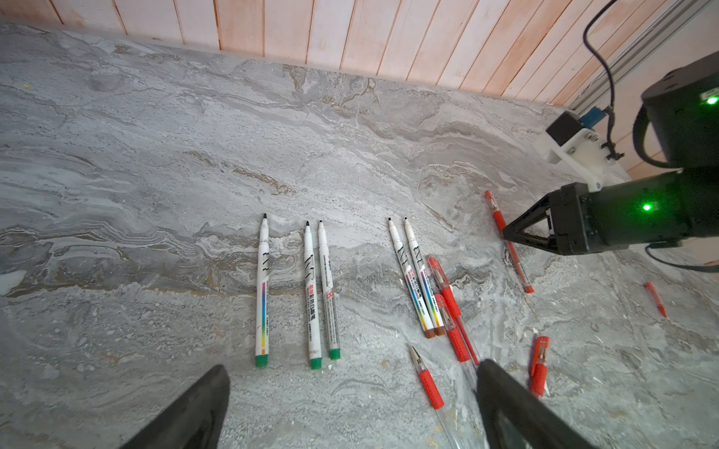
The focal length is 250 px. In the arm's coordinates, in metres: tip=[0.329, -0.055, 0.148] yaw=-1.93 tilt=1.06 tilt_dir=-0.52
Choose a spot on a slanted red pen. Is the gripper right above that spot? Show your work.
Slanted red pen: pixel (488, 194)
Spot straight below the gripper: (308, 387)
Offset right in the picture: about 0.253 m
Offset up in the picture: about 0.240 m
Picture right, in the arm's axes = (cos(yaw), sin(yaw)) = (cos(-1.93), sin(-1.93)) = (-0.352, -0.936)
Picture up, in the arm's axes = (-sin(yaw), cos(yaw)) = (0.936, -0.352)
Move = offset right * picture right + offset up * picture up = 0.253 * (-0.352, -0.936) + 0.240 * (0.936, -0.352) = (0.136, -0.321) m
Goal = tip + move = (0.329, -0.055) + (0.136, -0.321) = (0.465, -0.376) m
Distance to move = sqrt(0.136^2 + (-0.321)^2) = 0.349 m
Lined up (within 0.02 m)? 0.349 >= 0.02, so no
